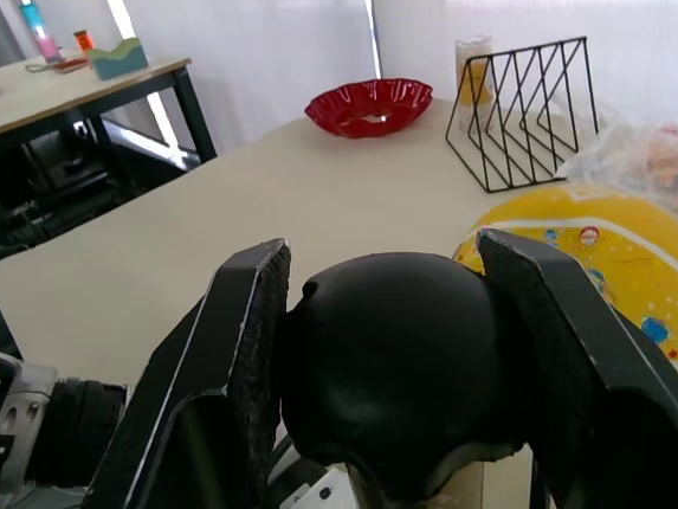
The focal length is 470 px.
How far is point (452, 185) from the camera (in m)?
0.637
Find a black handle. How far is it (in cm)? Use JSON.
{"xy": [393, 372], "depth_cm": 6.7}
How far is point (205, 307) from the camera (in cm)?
7.0
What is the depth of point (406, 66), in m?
1.024
